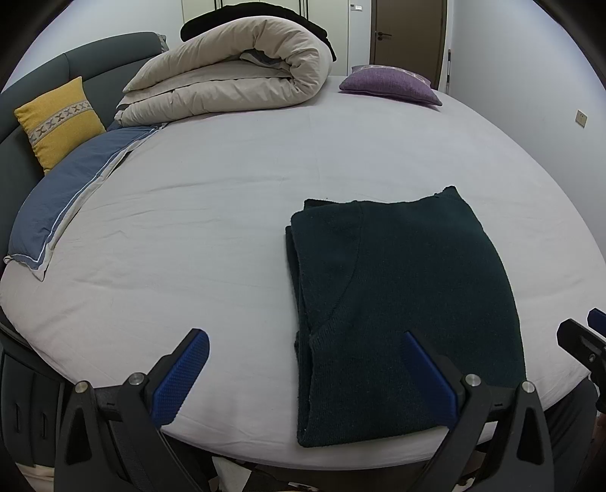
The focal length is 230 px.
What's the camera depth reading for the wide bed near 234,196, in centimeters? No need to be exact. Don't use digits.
thirty-four centimetres
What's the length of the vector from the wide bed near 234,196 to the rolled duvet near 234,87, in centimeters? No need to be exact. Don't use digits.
fifty-three centimetres
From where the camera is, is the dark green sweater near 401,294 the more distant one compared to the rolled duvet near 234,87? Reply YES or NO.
NO
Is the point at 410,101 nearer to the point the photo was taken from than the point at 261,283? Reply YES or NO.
NO
